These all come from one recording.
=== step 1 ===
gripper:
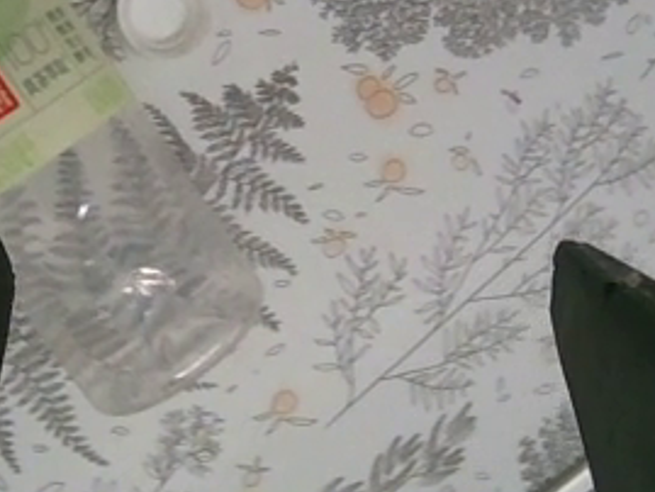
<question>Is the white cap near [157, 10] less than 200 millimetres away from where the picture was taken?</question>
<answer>no</answer>
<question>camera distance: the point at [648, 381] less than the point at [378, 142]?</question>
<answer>yes</answer>
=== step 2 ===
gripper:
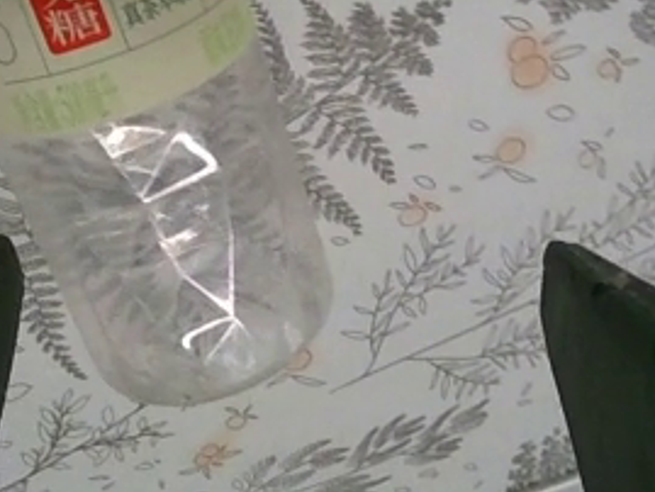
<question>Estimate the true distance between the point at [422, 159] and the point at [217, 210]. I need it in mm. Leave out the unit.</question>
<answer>91</answer>
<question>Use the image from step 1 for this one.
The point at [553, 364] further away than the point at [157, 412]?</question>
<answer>yes</answer>
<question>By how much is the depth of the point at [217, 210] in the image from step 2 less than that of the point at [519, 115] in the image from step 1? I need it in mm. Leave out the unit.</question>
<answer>157</answer>
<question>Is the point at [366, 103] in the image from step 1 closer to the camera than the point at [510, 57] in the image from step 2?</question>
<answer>no</answer>
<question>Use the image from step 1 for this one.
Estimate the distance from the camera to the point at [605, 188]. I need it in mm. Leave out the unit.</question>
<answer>372</answer>
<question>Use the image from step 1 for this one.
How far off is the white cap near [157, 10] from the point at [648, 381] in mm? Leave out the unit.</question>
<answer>227</answer>
